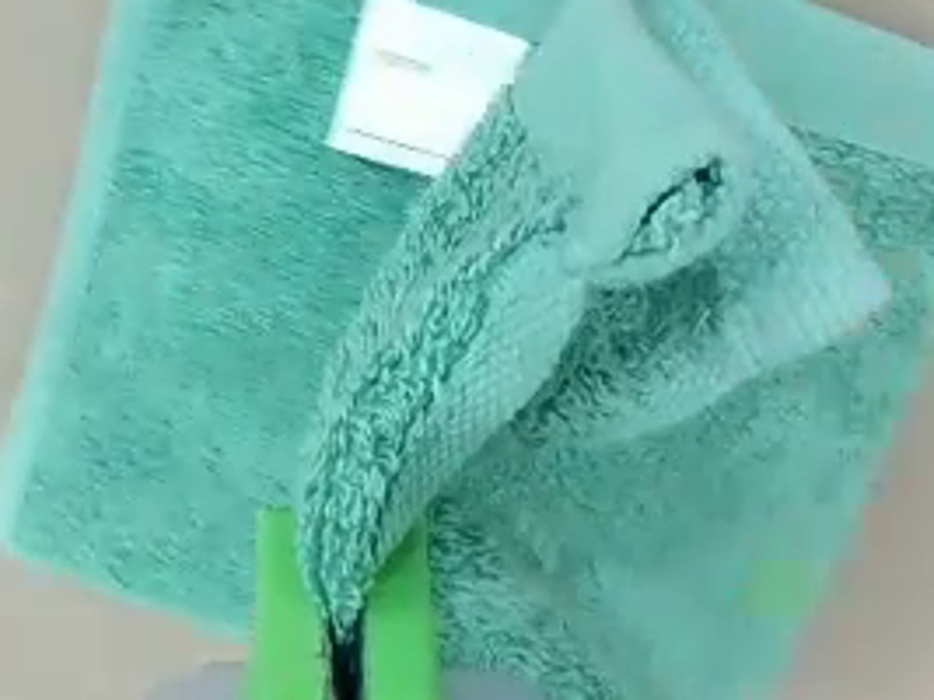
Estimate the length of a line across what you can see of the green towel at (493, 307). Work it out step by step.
Physical size ≈ 18.2 cm
Endpoints: (85, 159), (884, 450)
Size in pixels = √((884 - 85)² + (450 - 159)²) = 850 px
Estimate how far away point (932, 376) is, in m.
0.25
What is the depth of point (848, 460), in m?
0.25
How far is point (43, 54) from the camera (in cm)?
26.6
